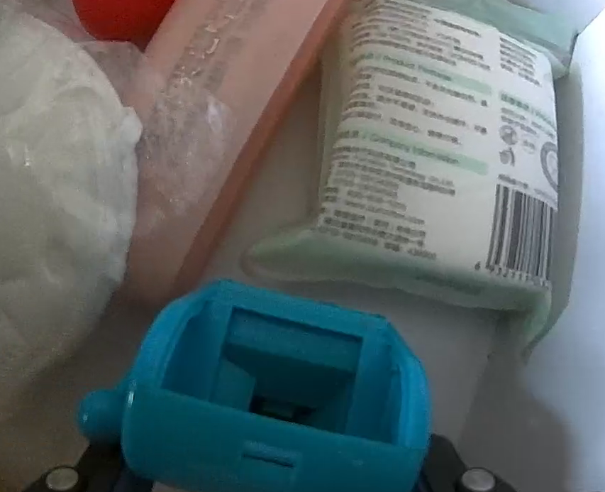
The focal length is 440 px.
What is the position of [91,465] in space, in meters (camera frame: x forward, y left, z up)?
(0.071, 0.041, -0.043)

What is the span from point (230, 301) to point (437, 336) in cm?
9.8

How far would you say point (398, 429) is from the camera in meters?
0.072

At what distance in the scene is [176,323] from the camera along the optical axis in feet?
0.261

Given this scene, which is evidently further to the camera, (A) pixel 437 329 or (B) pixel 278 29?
(A) pixel 437 329

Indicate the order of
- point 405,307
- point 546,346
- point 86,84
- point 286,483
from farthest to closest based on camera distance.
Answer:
point 405,307 > point 546,346 > point 86,84 > point 286,483

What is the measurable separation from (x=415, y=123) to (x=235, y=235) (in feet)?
0.237

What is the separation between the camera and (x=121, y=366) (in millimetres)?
143

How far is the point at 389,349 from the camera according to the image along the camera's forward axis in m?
0.085

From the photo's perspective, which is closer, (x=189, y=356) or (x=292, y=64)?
(x=189, y=356)

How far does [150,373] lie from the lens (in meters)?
0.071

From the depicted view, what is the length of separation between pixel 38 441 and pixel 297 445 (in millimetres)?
131

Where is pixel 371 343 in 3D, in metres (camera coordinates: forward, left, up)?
(0.085, -0.014, -0.019)

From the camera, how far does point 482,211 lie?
13.4 centimetres

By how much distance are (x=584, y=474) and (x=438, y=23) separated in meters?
0.153

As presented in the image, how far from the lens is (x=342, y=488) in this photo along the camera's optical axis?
65 mm

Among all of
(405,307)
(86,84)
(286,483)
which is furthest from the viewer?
(405,307)

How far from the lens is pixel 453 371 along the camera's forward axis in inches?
6.09

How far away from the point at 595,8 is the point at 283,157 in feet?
0.550

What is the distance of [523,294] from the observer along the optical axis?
5.48 inches

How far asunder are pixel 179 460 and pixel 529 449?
109 millimetres

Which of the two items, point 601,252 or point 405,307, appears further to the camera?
point 405,307

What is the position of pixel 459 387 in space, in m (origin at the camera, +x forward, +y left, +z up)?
(0.154, -0.061, -0.053)
